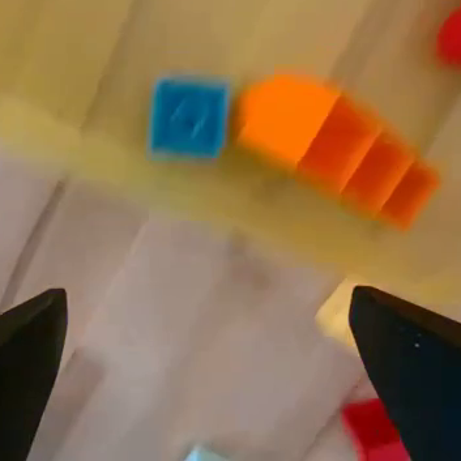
Q: Which direction should the blue block @ (188, 123) be nudged, right or left, to bring it sideways toward the orange block @ (414, 191) in the picture?
A: right
Q: Does nudging the orange block @ (414, 191) toward the right edge of the picture mean closing in on the blue block @ (188, 123) sideways?
A: no
